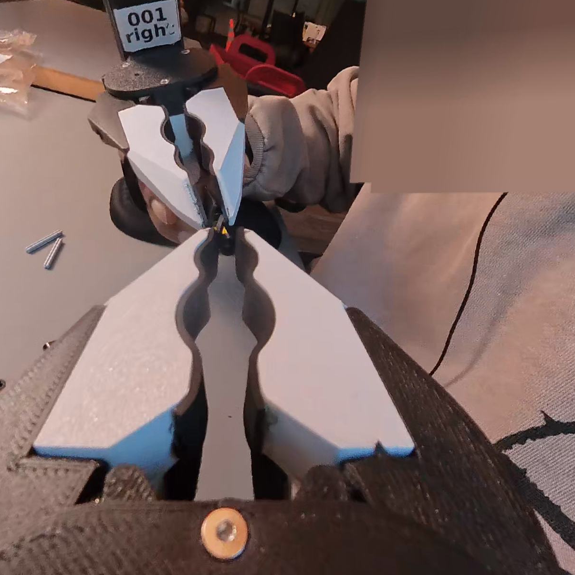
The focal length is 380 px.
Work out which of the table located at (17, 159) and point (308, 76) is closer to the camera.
The table located at (17, 159)
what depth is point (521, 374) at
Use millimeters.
Around 191 millimeters
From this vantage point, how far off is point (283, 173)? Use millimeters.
Around 372 millimeters
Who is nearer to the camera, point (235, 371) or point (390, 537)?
Point (390, 537)
